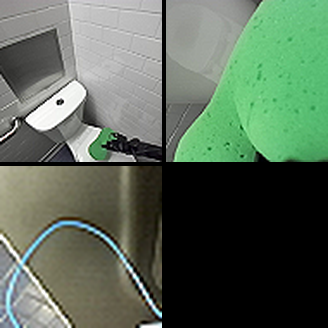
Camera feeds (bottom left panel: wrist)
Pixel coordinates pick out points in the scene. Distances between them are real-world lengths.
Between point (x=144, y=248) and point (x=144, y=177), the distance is 0.08 m.
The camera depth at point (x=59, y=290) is 0.32 m.
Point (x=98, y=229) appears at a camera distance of 0.32 m.
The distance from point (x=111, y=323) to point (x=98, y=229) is 0.12 m.
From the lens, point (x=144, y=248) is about 0.32 m away.
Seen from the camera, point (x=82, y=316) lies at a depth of 0.34 m.
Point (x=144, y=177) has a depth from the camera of 0.30 m.
